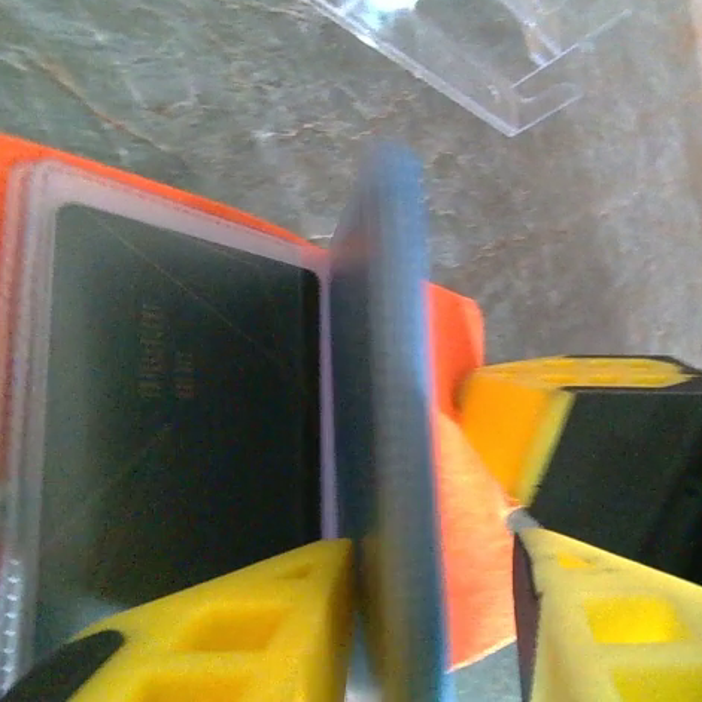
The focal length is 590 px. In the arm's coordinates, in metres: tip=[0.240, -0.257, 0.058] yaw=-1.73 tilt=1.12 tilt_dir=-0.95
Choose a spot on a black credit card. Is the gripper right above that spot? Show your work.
Black credit card: at (181, 440)
Spot straight below the gripper: (281, 549)
Gap right in the image ~ -0.023 m
Gap up in the image ~ 0.021 m
Image right, in the arm's axes = (cos(yaw), sin(yaw)) = (cos(-1.73), sin(-1.73)) = (-0.159, -0.987)
Image up, in the arm's axes = (-sin(yaw), cos(yaw)) = (0.987, -0.159)
Move = gap right * image right + gap up * image up = -0.023 * (-0.159, -0.987) + 0.021 * (0.987, -0.159) = (0.024, 0.019) m
Target = tip + move = (0.240, -0.257) + (0.024, 0.019) = (0.264, -0.238) m
Length of the move = sqrt(0.024**2 + 0.019**2) = 0.031 m
Lined up (within 0.02 m)? 0.031 >= 0.02, so no
